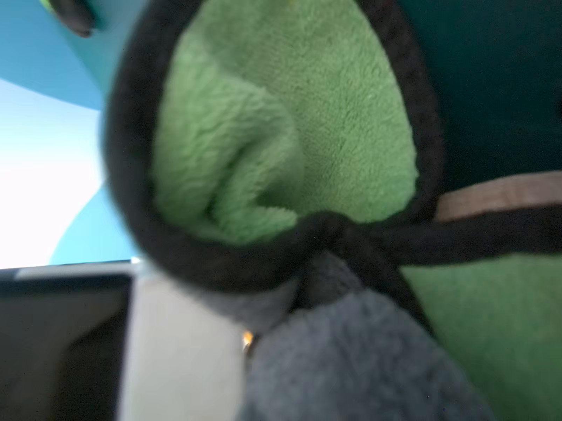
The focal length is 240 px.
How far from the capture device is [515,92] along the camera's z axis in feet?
0.195

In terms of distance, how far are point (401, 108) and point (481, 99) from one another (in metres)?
0.021

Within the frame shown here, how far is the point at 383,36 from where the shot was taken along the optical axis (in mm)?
71

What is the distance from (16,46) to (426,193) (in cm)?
61.5

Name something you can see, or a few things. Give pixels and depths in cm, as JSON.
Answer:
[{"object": "black hem", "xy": [426, 119], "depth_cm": 7.5}]

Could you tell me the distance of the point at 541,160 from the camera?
6.2cm

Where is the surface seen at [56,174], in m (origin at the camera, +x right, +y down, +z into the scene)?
(-0.438, -0.066, 0.477)

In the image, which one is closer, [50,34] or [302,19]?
[302,19]

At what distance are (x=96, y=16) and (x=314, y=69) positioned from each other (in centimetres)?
31.9

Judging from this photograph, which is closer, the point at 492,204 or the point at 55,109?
the point at 492,204

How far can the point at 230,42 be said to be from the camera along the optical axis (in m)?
0.070

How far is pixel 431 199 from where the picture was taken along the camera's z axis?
75 mm

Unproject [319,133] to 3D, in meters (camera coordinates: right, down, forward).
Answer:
(0.014, -0.026, 0.085)

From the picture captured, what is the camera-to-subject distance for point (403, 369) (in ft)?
0.201

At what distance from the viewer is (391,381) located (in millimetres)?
61

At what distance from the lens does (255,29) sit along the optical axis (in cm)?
7.3

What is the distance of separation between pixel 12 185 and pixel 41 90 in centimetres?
16.9
